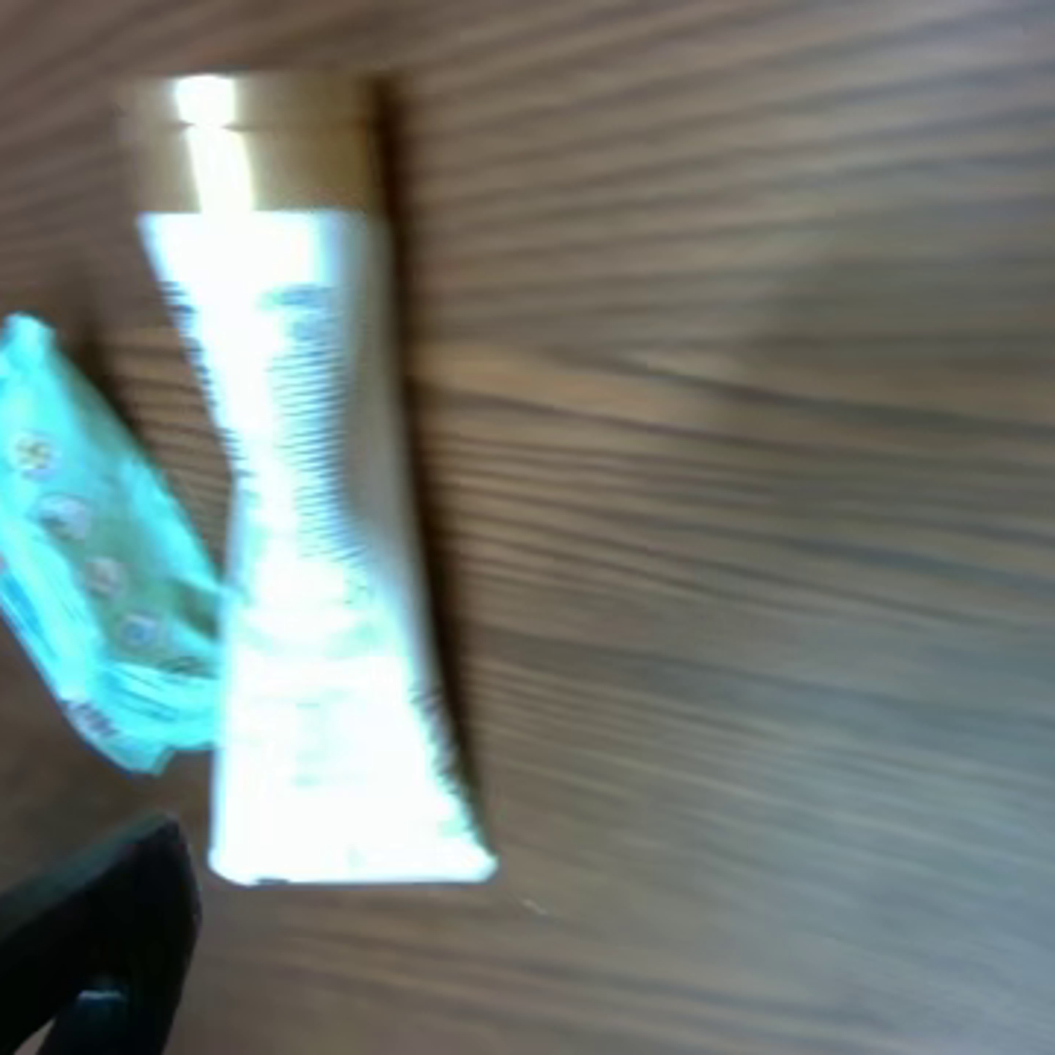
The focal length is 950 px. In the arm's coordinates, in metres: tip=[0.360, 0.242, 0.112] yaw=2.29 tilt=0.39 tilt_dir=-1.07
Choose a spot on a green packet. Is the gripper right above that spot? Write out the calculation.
Green packet: at (19, 464)
Going straight down, the gripper lands at: (855, 512)
Gap right in the picture ≈ -0.218 m
Gap up in the picture ≈ -0.007 m (measured parallel to the ground, though from here the point appears above the landing spot)
Picture right, in the arm's axes = (cos(yaw), sin(yaw)) = (cos(2.29), sin(2.29)) = (-0.659, 0.752)
Picture up, in the arm's axes = (-sin(yaw), cos(yaw)) = (-0.752, -0.659)
Move = gap right × picture right + gap up × picture up = -0.218 × (-0.659, 0.752) + (-0.007) × (-0.752, -0.659) = (0.149, -0.159) m
Goal = tip + move = (0.360, 0.242) + (0.149, -0.159) = (0.509, 0.083) m
Distance to move = √(0.149² + (-0.159)²) = 0.218 m
Lined up (within 0.02 m)? 0.218 ≥ 0.02, so no
